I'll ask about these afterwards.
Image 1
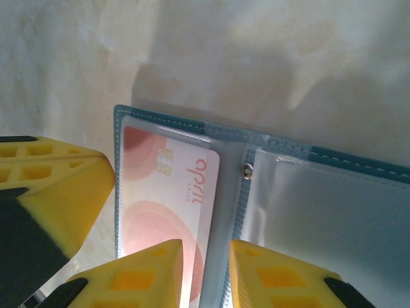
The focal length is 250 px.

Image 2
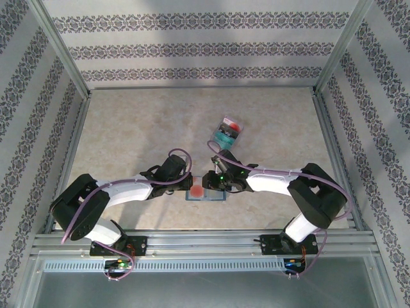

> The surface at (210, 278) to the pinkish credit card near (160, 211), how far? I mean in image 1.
3.7 cm
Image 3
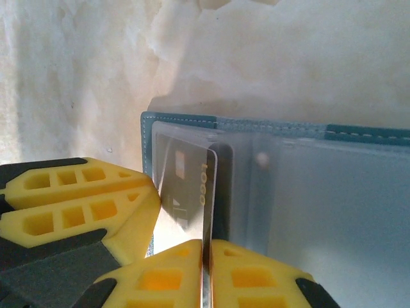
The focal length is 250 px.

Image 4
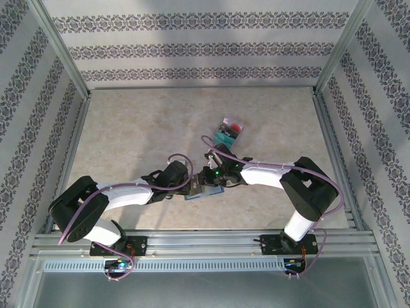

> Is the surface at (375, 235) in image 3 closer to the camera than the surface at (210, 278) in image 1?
yes
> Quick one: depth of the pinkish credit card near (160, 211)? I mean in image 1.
11.8 cm
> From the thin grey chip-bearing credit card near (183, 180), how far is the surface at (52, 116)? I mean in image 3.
17.2 cm
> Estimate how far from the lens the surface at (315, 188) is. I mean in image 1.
8.2 cm
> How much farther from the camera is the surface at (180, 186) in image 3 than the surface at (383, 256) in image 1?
4.4 cm
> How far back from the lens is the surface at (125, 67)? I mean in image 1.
13.5 cm
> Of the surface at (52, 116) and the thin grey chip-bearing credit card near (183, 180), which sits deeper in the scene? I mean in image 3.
the surface at (52, 116)
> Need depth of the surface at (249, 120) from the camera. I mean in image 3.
10.5 cm
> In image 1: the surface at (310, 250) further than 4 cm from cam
yes
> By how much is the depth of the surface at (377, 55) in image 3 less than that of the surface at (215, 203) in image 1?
2.4 cm
